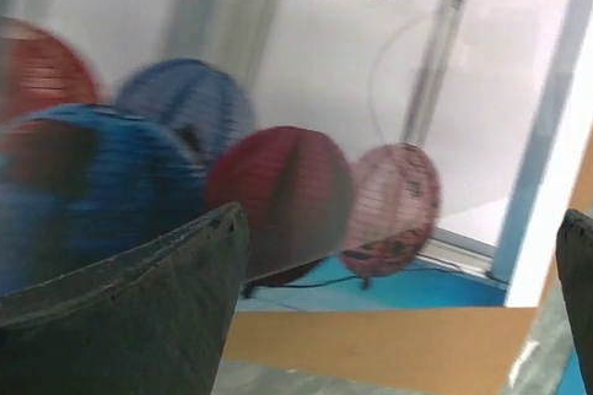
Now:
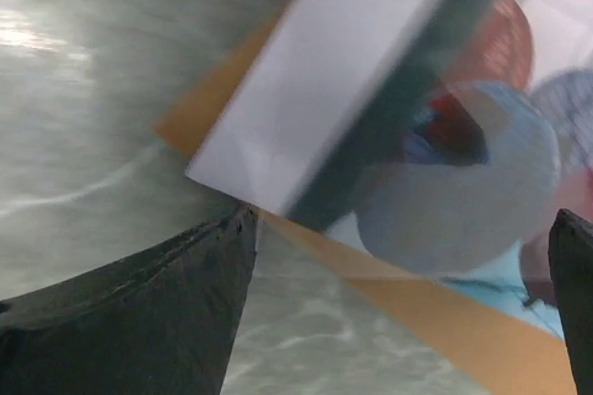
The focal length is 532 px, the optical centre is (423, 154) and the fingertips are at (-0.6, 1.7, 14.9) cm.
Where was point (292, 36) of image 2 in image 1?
out of view
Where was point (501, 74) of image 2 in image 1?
[61, 96]
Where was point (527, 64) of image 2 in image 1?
[87, 77]
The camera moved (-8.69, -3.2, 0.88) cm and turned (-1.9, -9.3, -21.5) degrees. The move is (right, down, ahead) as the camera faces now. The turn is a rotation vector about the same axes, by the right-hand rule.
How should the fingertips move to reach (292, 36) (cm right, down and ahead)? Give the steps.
Same point in image 1: out of view, so can't triangulate
Depth: about 13.4 cm
Right of the camera = (x - centre x) * depth / focal length = (292 - 423) * 13.4 / 532 = -3.3 cm
Down from the camera = (y - centre y) * depth / focal length = (36 - 154) * 13.4 / 532 = -3.0 cm
From the fingertips = (right, down, depth) - fingertips = (-3.3, -3.0, 13.4) - (-0.6, 1.7, 14.9) = (-2.7, -4.7, -1.5) cm
Between the fingers? no
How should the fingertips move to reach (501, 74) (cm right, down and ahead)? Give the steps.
Same point in image 1: (61, 96)
Lens distortion: small
With the camera's turn undone = (61, 96) rotated by (1.9, 9.3, 21.5) degrees = (216, -20)
Shift in x = 216 - 501 = -285 px
Pixels from centre = 216 - 423 = -207 px
Depth = (focal length * move right - pixels from centre * move ahead) / shift = (532 * (-8.69) - (-207) * 0.88) / (-285) = (-4623.08 - (-182.16)) / (-285) = -4440.92 / (-285) = 15.6 cm
Right of the camera = (x - centre x) * depth / focal length = (501 - 423) * 15.6 / 532 = 2.3 cm
Down from the camera = (y - centre y) * depth / focal length = (74 - 154) * 15.6 / 532 = -2.3 cm
From the fingertips = (right, down, depth) - fingertips = (2.3, -2.3, 15.6) - (-0.6, 1.7, 14.9) = (2.9, -4.0, 0.7) cm
Between the fingers? no
